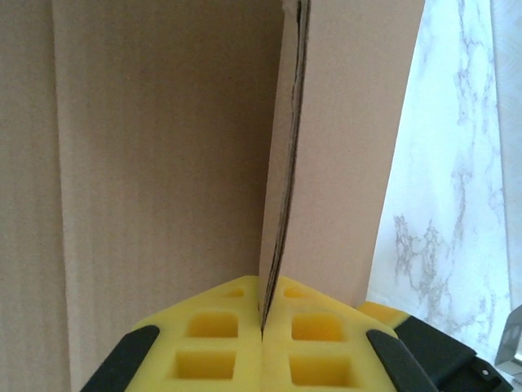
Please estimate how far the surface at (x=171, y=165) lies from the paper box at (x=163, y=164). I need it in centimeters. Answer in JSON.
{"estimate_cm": 0.3}
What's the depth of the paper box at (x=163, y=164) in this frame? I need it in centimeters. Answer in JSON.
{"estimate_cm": 13.1}
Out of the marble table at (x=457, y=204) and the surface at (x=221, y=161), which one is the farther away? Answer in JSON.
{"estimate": "marble table at (x=457, y=204)"}
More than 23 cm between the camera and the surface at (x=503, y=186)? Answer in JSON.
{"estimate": true}
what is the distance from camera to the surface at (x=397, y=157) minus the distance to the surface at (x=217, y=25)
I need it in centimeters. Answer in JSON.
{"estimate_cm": 12.0}
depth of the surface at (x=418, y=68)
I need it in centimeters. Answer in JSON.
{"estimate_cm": 23.3}
